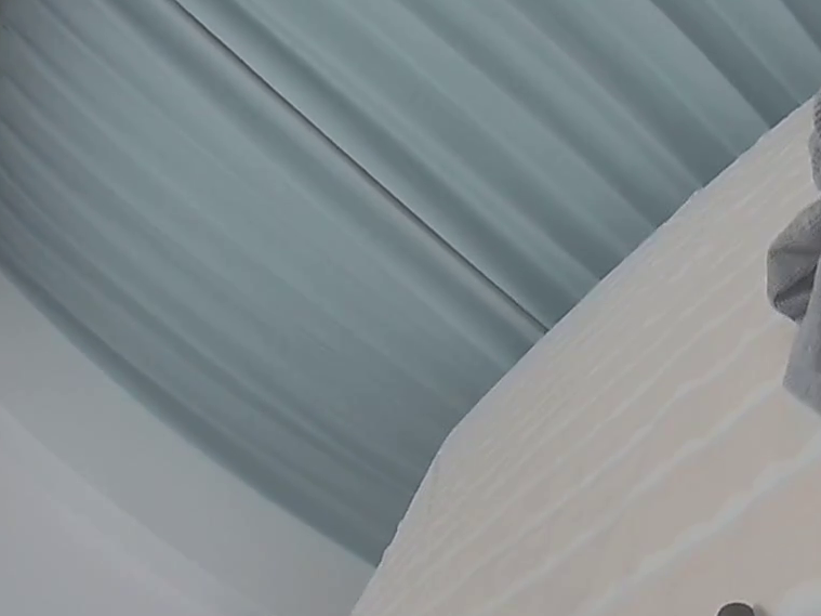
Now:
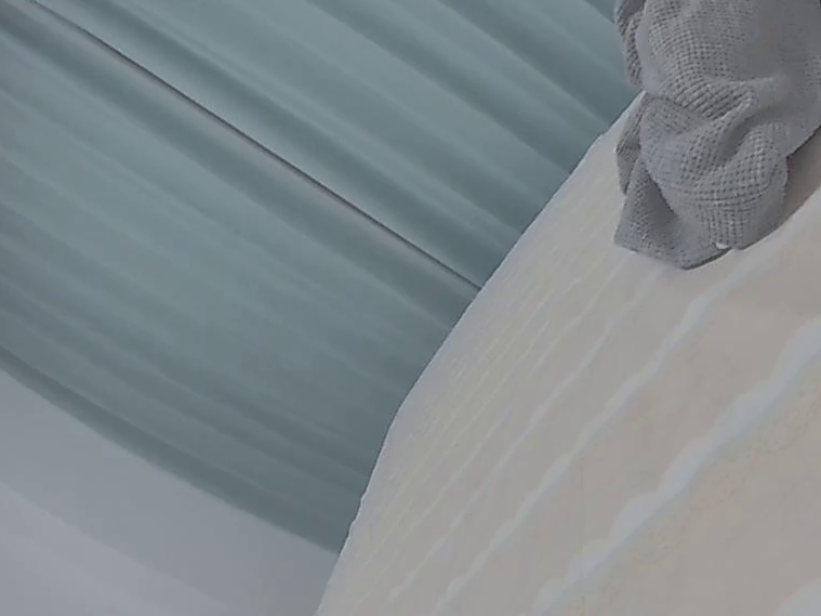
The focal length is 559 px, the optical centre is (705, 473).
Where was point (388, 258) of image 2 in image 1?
[461, 283]
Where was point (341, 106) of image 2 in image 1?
[434, 123]
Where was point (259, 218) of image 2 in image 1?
[335, 222]
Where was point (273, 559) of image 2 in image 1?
[298, 559]
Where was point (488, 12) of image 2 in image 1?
[597, 49]
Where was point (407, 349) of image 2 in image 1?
[467, 376]
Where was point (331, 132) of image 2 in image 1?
[421, 148]
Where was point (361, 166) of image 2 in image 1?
[447, 187]
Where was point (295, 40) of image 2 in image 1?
[396, 49]
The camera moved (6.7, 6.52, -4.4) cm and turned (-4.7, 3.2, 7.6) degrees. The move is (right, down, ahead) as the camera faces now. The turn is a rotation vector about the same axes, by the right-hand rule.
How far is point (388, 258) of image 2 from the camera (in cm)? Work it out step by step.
Match in image 1: (461, 283)
Lens distortion: too large to triangulate
Estimated depth ≈ 139.2 cm
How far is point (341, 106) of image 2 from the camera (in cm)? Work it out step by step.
Match in image 1: (434, 123)
Lens distortion: too large to triangulate
Estimated depth ≈ 108.9 cm
